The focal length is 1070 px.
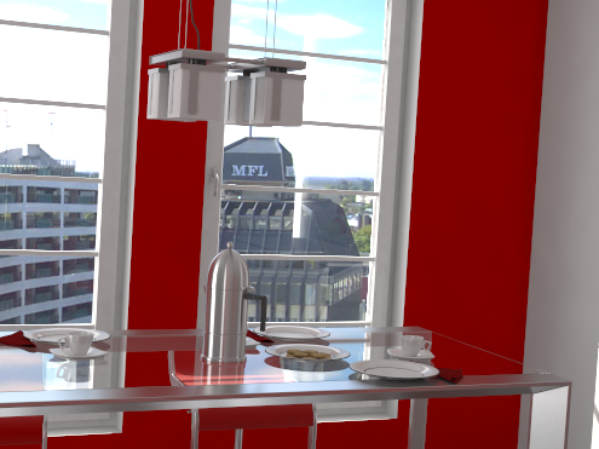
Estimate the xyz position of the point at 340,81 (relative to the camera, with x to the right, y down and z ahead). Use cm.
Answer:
(19, -66, 495)

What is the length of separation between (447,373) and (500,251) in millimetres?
2685

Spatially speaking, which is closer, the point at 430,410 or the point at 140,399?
the point at 140,399

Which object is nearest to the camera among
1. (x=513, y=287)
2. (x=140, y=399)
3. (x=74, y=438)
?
(x=140, y=399)

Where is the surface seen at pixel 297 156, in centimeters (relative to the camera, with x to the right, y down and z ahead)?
(-1, -31, 490)

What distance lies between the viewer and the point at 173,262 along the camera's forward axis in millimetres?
4596

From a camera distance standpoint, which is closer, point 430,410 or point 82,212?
point 82,212

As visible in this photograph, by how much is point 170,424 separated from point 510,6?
251cm

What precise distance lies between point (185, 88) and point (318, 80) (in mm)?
2528

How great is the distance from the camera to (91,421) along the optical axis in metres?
4.65

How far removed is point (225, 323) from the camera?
8.50 ft

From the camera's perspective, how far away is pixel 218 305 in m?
2.59

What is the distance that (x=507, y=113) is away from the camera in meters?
5.15

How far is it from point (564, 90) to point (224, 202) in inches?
67.0

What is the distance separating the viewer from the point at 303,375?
2488mm

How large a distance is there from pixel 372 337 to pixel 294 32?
214cm

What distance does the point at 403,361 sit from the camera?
265 centimetres

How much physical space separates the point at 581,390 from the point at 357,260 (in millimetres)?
1190

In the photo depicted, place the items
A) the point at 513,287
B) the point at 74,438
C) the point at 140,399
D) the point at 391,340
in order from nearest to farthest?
the point at 140,399, the point at 391,340, the point at 74,438, the point at 513,287

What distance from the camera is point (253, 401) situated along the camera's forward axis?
232 cm

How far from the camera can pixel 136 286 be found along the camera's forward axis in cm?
455

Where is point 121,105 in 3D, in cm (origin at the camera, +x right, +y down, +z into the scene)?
(-75, -50, 457)

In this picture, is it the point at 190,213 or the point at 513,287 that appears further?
the point at 513,287
